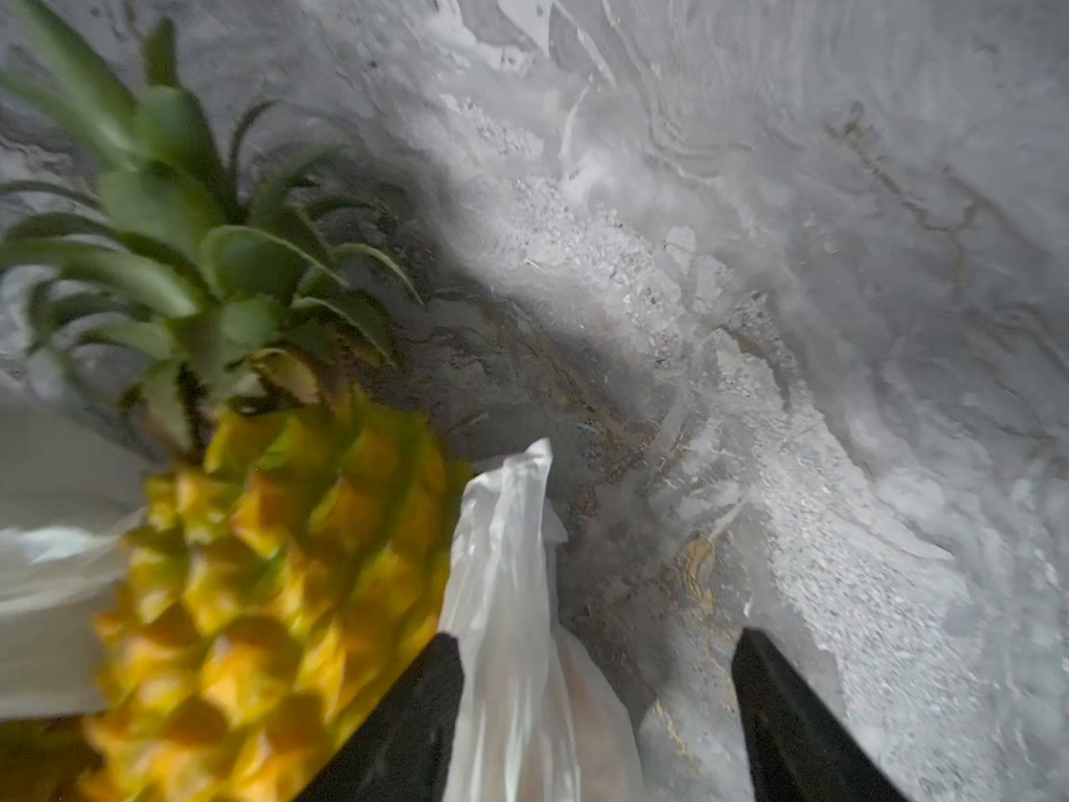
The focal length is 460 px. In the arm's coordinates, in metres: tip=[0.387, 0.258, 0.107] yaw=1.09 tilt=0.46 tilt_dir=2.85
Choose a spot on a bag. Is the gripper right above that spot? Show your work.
Bag: at (523, 772)
Going straight down, the gripper lands at: (626, 530)
Offset right in the image: about -0.020 m
Offset up in the image: about -0.032 m
Image right, in the arm's axes = (cos(yaw), sin(yaw)) = (cos(1.09), sin(1.09)) = (0.462, 0.887)
Image up, in the arm's axes = (-sin(yaw), cos(yaw)) = (-0.887, 0.462)
Move = offset right * image right + offset up * image up = -0.020 * (0.462, 0.887) + (-0.032) * (-0.887, 0.462) = (0.019, -0.033) m
New position = tip + move = (0.387, 0.258) + (0.019, -0.033) = (0.406, 0.225) m
Length of the move = sqrt(0.019^2 + (-0.033)^2) = 0.038 m
Lined up (within 0.02 m)? 0.038 >= 0.02, so no
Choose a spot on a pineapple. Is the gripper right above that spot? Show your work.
Pineapple: at (280, 594)
Going straight down, the gripper lands at: (626, 530)
Offset right in the image: about -0.077 m
Offset up in the image: about 0.006 m, ignoring height (the point only appears below the landing spot because of the viewpoint)
Image right, in the arm's axes = (cos(yaw), sin(yaw)) = (cos(1.09), sin(1.09)) = (0.462, 0.887)
Image up, in the arm's axes = (-sin(yaw), cos(yaw)) = (-0.887, 0.462)
Move = offset right * image right + offset up * image up = -0.077 * (0.462, 0.887) + 0.006 * (-0.887, 0.462) = (-0.041, -0.066) m
New position = tip + move = (0.387, 0.258) + (-0.041, -0.066) = (0.346, 0.192) m
Length of the move = sqrt((-0.041)^2 + (-0.066)^2) = 0.078 m
Lined up (within 0.02 m)? 0.078 >= 0.02, so no
